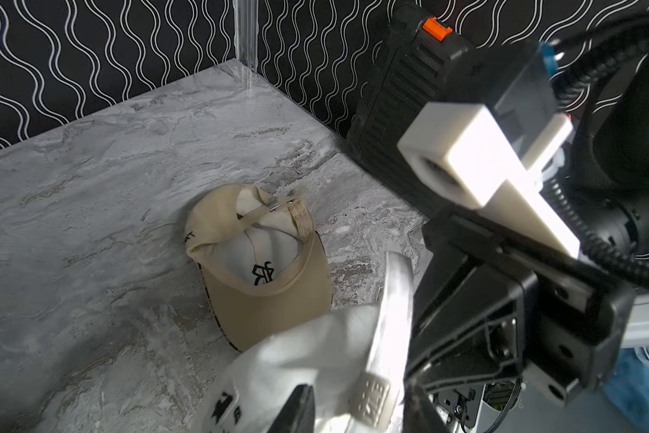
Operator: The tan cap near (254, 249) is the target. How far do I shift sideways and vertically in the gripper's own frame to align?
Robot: Left 16.9 centimetres, down 13.0 centimetres.
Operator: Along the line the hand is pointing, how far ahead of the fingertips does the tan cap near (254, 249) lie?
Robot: 33.8 centimetres.
